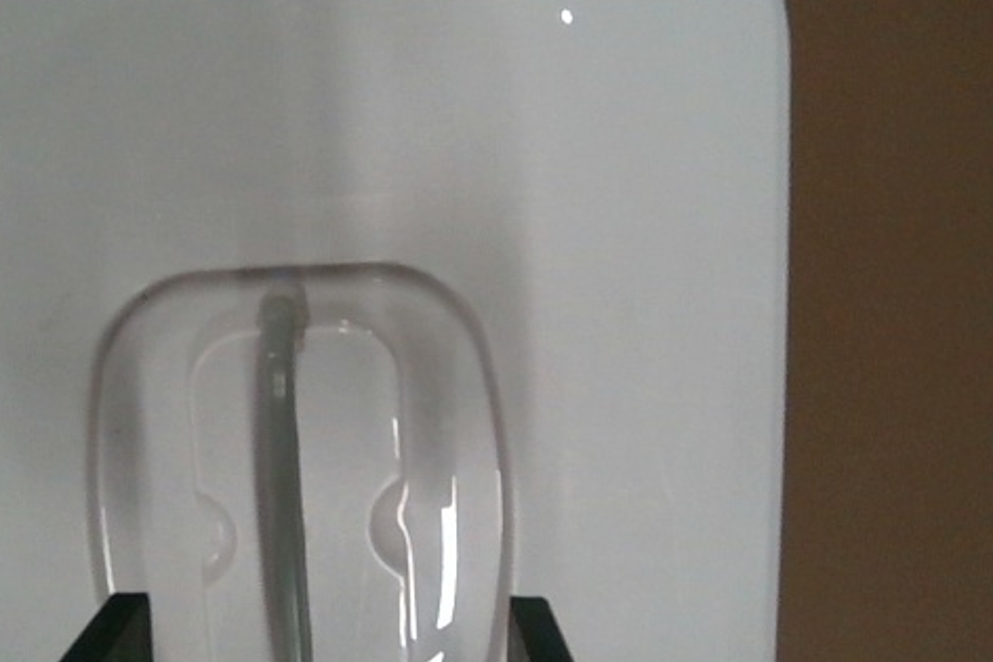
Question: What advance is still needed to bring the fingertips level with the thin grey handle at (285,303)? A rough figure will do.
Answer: 2 cm along the approach axis.

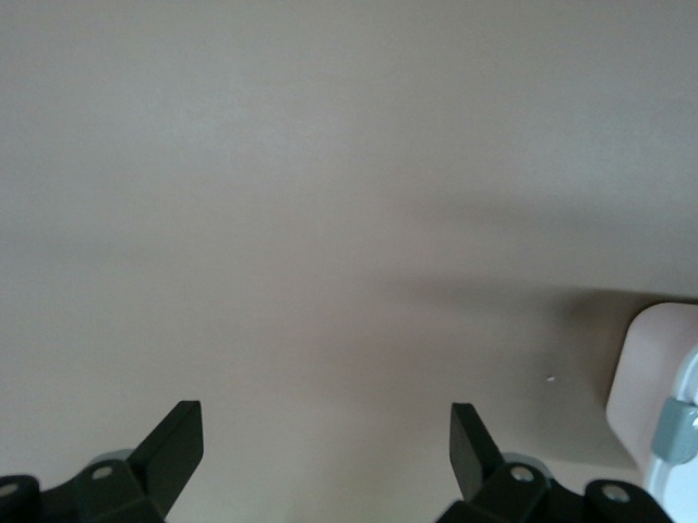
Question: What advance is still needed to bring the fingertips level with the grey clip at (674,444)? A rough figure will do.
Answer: 23 cm along the approach axis.

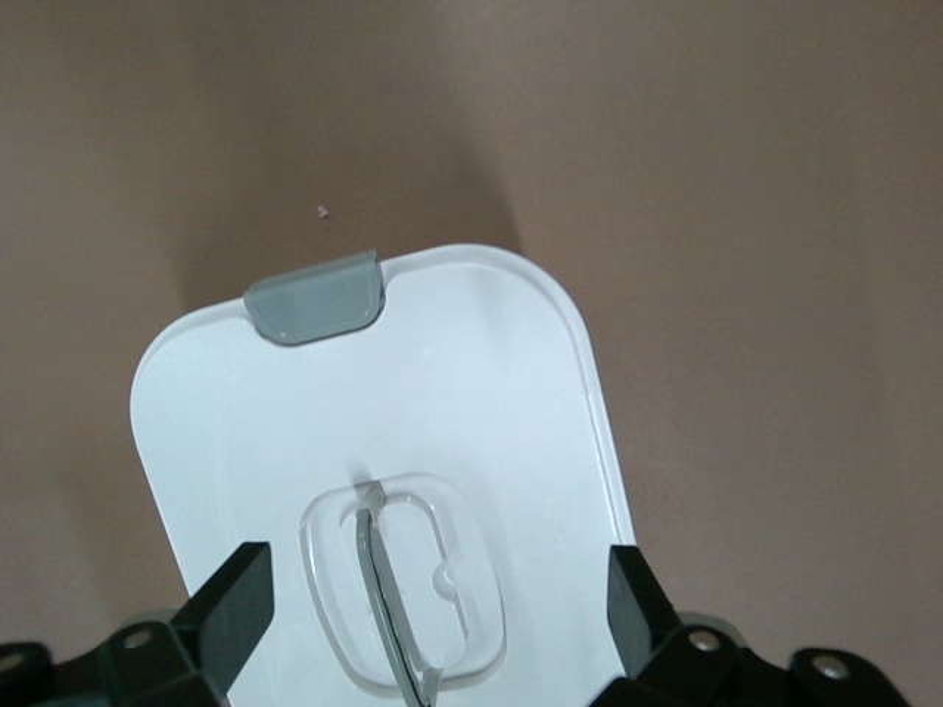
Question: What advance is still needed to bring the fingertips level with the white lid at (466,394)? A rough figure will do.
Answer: 10 cm along the approach axis.

